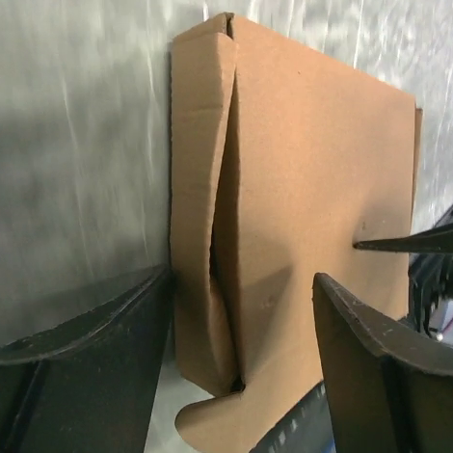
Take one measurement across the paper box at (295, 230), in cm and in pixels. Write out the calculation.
True size ≈ 16.0 cm
Edges: (295, 41), (295, 404)
Apparent size = 404 − 41 = 363 px
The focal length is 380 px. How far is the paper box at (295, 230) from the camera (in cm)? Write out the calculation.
Depth = focal length × true size ÷ apparent size = 380 × 16.0 ÷ 363 = 16.7 cm
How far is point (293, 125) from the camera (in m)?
0.15
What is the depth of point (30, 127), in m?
0.11
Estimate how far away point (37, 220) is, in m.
0.12
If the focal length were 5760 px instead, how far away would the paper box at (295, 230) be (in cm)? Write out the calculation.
Depth = focal length × true size ÷ apparent size = 5760 × 16.0 ÷ 363 = 253.9 cm
